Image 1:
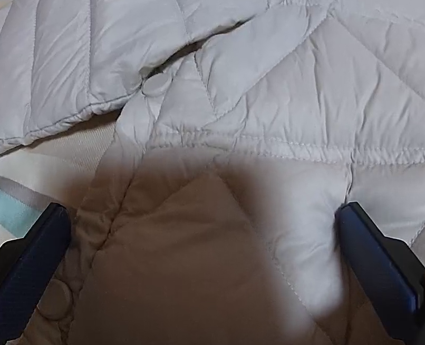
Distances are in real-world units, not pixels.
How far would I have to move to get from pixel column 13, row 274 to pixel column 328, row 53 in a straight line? ~14.6 centimetres
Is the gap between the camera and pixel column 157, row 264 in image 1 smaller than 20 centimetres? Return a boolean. true
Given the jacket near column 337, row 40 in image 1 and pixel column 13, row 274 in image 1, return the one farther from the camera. the jacket near column 337, row 40 in image 1
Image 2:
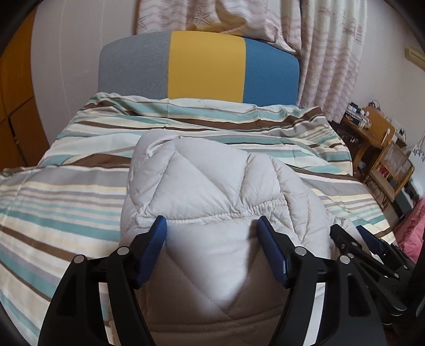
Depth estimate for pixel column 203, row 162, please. ~13.5 centimetres
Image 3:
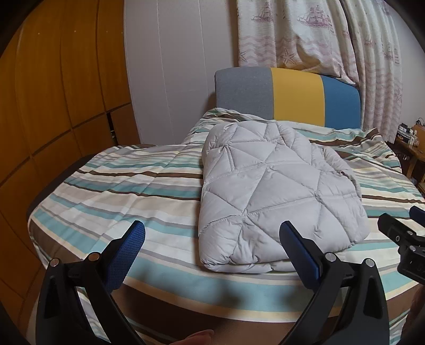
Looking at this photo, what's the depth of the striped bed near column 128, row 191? ~40.7 centimetres
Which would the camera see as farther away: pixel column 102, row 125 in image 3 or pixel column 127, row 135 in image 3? pixel column 127, row 135 in image 3
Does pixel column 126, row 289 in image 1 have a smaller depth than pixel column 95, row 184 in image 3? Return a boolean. true
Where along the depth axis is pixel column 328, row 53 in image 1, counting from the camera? ~13.4 centimetres
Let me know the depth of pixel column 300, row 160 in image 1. ~11.3 centimetres
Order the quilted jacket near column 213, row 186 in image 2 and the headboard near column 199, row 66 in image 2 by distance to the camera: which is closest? the quilted jacket
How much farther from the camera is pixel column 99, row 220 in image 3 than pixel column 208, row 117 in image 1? 19.1 centimetres
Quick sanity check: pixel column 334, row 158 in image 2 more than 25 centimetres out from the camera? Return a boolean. true
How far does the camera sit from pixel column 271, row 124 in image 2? ~75.3 centimetres
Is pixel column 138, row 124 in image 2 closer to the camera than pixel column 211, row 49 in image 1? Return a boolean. false
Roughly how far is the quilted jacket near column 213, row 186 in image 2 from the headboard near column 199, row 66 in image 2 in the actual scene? ~76.0 centimetres
